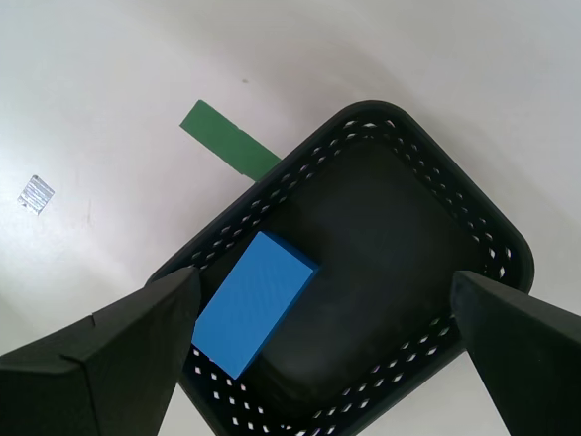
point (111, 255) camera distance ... 11 inches
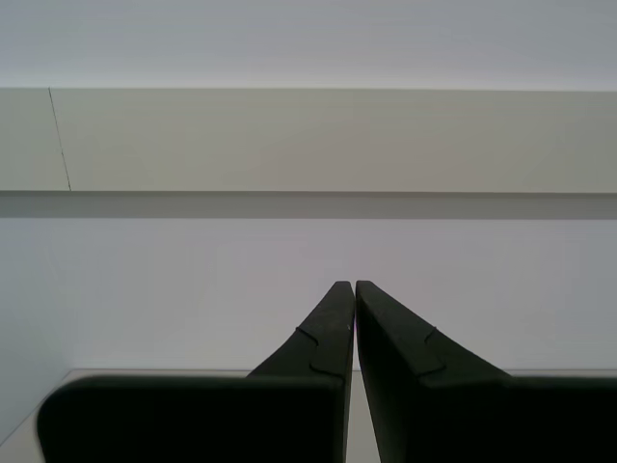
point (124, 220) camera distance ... 18 inches
